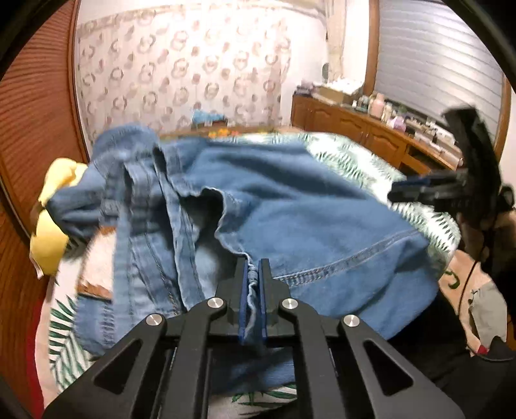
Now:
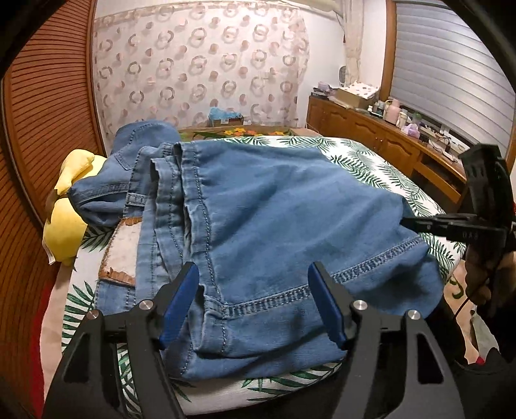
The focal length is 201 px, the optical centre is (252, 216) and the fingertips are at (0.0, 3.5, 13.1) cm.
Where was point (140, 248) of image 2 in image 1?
[116, 259]
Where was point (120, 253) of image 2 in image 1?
[96, 265]
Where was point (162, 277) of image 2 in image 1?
[139, 289]
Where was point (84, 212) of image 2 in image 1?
[63, 223]
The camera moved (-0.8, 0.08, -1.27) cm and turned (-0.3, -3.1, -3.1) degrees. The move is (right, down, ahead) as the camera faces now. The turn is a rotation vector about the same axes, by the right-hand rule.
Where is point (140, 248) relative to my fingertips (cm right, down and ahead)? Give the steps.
Match in image 1: (116, 259)
Lens distortion: too large to triangulate
Depth ≈ 14.2 cm
Right of the camera ≈ -9.0 cm
Down from the camera ≈ 2.5 cm
Offset = (right, down, depth) − fingertips = (-9.0, 2.5, 14.2) − (0.0, 3.5, 13.1) = (-9.0, -1.0, 1.1) cm
Would closing now pinch that exact spot? no
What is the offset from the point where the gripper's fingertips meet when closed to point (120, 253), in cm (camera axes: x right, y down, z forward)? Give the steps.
Match in image 1: (96, 265)
Lens distortion: too large to triangulate
Depth ≈ 13.6 cm
Right of the camera ≈ -10.8 cm
Down from the camera ≈ 3.0 cm
Offset = (right, down, depth) − fingertips = (-10.8, 3.0, 13.6) − (0.0, 3.5, 13.1) = (-10.8, -0.5, 0.5) cm
Would closing now pinch that exact spot? no
